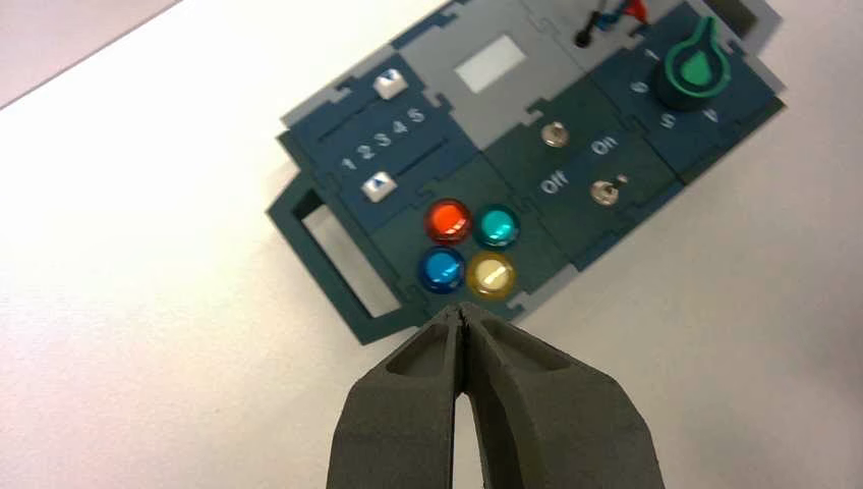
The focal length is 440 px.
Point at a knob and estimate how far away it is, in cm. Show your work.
Pixel: (693, 70)
Opposite edges: (674, 45), (719, 93)
Span in pixels = √((719 - 674)² + (93 - 45)²) = 66 px
Real span ≈ 4.5 cm
Depth = focal length · real span / span in pixels = 440 · 4.5 / 66 = 30.0 cm
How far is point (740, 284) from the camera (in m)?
0.38
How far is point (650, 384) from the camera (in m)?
0.37
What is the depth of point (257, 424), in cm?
37.0
